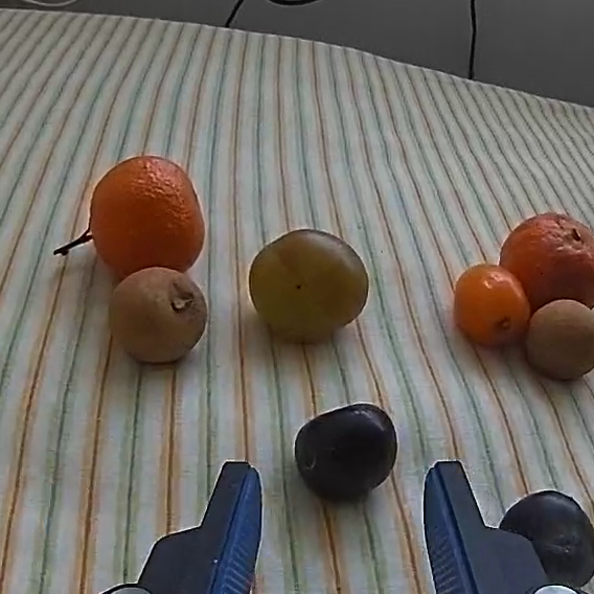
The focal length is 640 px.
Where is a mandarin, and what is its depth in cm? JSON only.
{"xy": [145, 213], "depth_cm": 17.2}
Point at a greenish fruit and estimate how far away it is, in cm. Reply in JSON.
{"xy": [306, 284], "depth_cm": 17.8}
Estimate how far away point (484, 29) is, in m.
0.497
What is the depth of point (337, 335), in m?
0.194
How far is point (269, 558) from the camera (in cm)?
13.6
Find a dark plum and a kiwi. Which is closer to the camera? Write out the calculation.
Dark plum: at (344, 451), depth ≈ 14.2 cm
Kiwi: at (565, 338), depth ≈ 19.2 cm
Comparison: 14.2 < 19.2
Closer: dark plum
